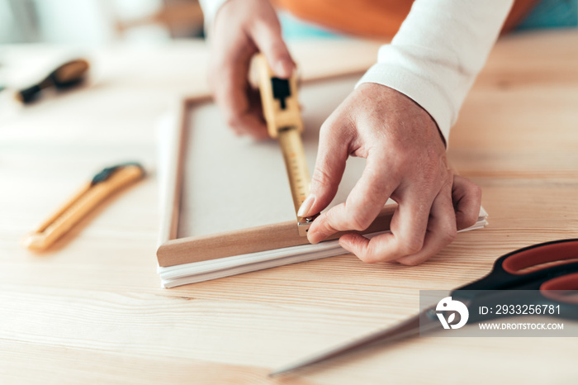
- I'm trying to tell which is farther from the camera, the tape measure at 286,131 or the spot at pixel 296,0.
= spot at pixel 296,0
- For this image, determine the depth of the spot at pixel 341,261. Give it in millimeters. Leave out the unit.
= 384
- I want to know how far the spot at pixel 4,284 is from the camera. Give it in millimeters. Leave out the unit.
= 411
